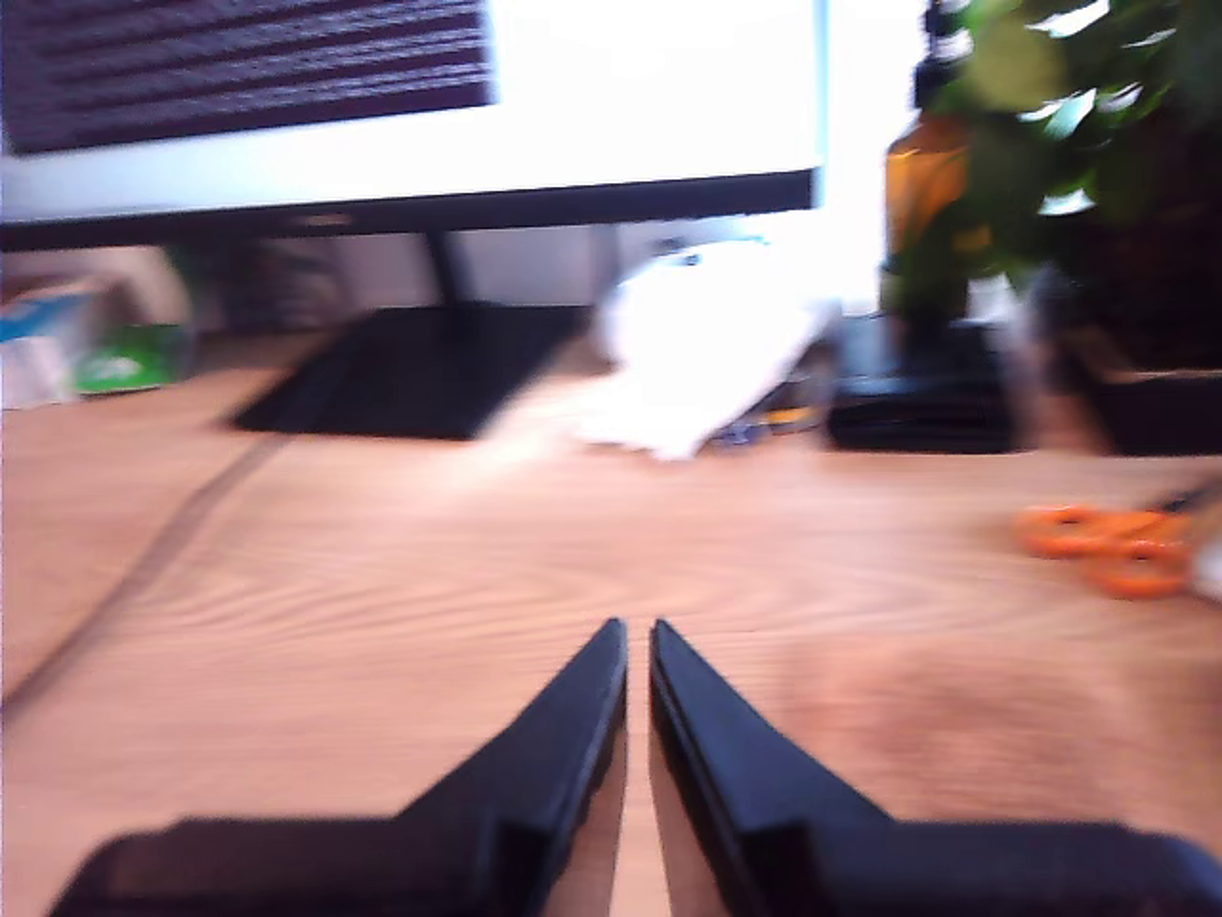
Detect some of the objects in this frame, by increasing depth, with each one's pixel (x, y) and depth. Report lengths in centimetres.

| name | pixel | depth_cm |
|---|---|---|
| orange scissors | [1131, 553] | 32.4 |
| green leafy plant | [1112, 111] | 35.2 |
| black plant pot | [1144, 405] | 37.0 |
| black plastic stand | [944, 390] | 40.9 |
| white plastic bag | [695, 337] | 46.2 |
| amber glass bottle | [925, 281] | 47.0 |
| computer monitor | [126, 121] | 49.9 |
| black plastic stand | [440, 371] | 55.8 |

